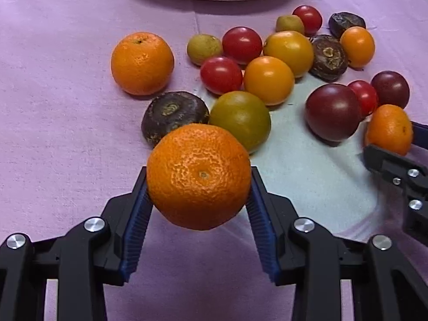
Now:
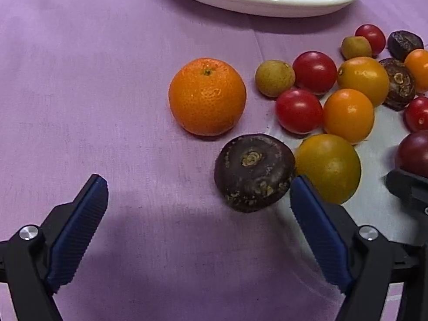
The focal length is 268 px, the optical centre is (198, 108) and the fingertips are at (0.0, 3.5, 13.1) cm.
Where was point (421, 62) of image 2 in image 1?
[355, 38]
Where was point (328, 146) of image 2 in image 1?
[238, 100]
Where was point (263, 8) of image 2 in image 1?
out of view
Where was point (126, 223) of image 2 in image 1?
[70, 163]
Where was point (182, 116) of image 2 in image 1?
[118, 77]
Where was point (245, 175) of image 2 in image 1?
[162, 120]
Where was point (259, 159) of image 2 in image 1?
[176, 109]
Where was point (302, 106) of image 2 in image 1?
[222, 71]
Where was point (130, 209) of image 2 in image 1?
[74, 152]
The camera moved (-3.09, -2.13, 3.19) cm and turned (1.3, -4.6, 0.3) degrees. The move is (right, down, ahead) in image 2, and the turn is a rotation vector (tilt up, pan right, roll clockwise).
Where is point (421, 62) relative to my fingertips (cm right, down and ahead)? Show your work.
Same point in image 1: (355, 38)
Lens distortion: too large to triangulate
Depth by eye ≈ 16.7 cm
Right of the camera ≈ 19.1 cm
Down from the camera ≈ -3.9 cm
From the fingertips = (right, down, depth) - fingertips = (19.1, -3.9, 16.7) - (0.0, 3.5, 13.1) = (19.1, -7.4, 3.6) cm
Between the fingers? no
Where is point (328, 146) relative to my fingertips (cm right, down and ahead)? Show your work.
Same point in image 1: (238, 100)
Lens distortion: too large to triangulate
Depth by eye ≈ 12.3 cm
Right of the camera ≈ 6.6 cm
Down from the camera ≈ 1.9 cm
From the fingertips = (right, down, depth) - fingertips = (6.6, 1.9, 12.3) - (0.0, 3.5, 13.1) = (6.6, -1.6, -0.8) cm
Between the fingers? no
